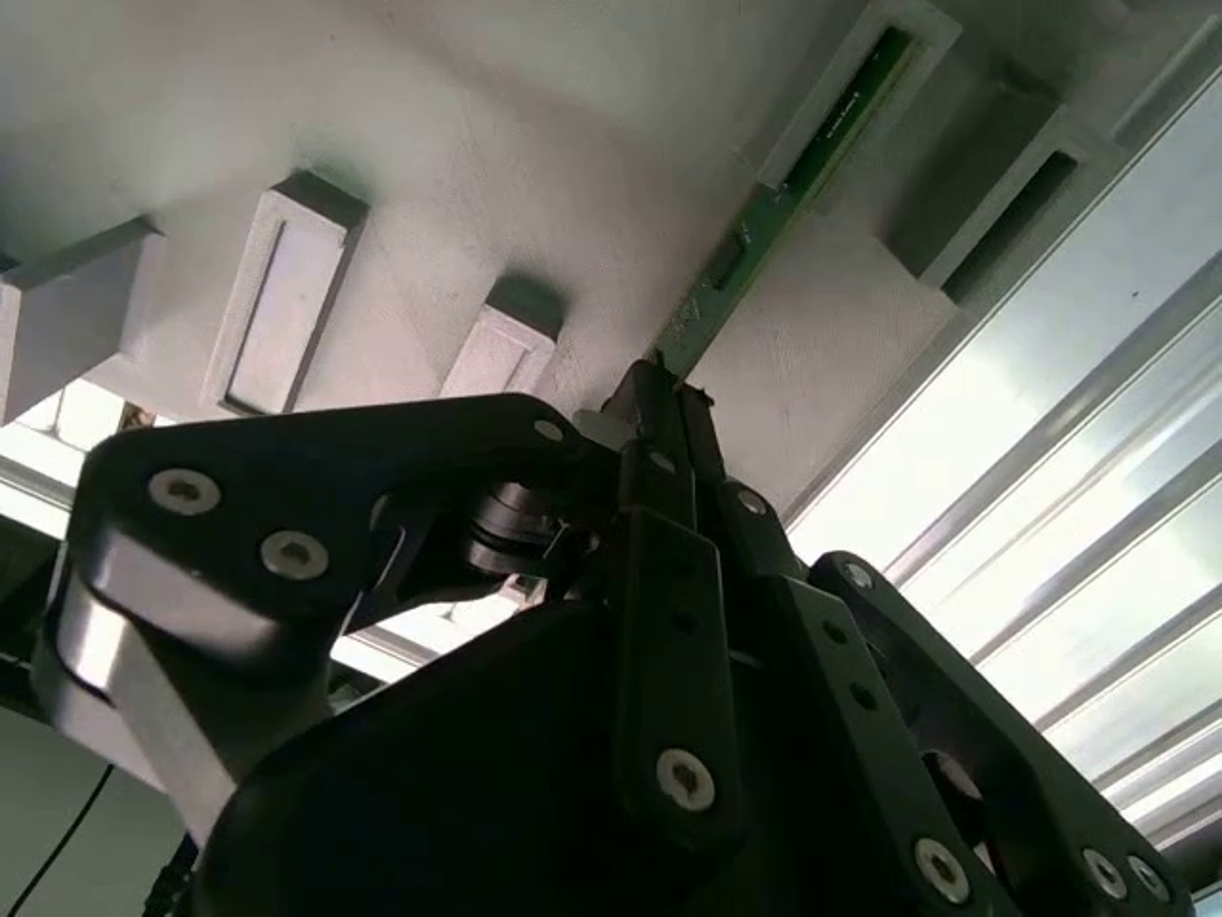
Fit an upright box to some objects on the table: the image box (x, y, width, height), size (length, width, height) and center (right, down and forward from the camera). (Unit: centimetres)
1. gray rectangular slotted block: [884, 86, 231, 218]; [3.5, 1.3, 2.4]; [7.0, -4.9, 14.1] cm

